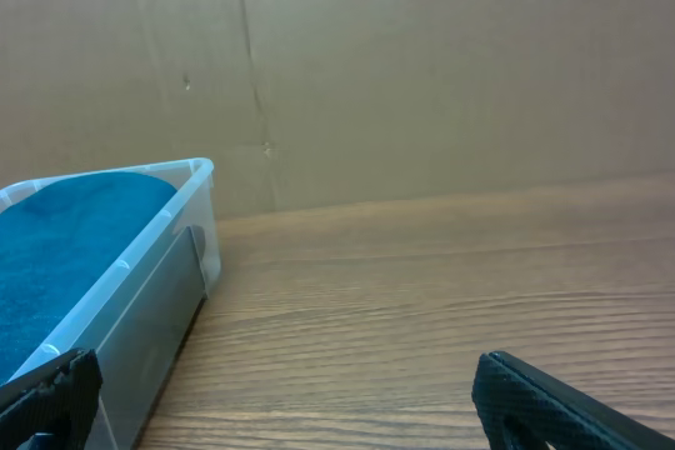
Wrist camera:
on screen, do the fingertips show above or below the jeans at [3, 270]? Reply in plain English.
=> The fingertips appear below the jeans at [3, 270] in the image.
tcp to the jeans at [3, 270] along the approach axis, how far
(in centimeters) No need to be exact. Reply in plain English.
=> Around 20 cm forward.
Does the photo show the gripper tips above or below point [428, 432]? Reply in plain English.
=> The gripper tips appear above point [428, 432] in the photo.
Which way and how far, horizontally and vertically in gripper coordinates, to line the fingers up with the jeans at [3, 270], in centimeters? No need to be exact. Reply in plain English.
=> Move the gripper 22 cm to the left and 9 cm down.
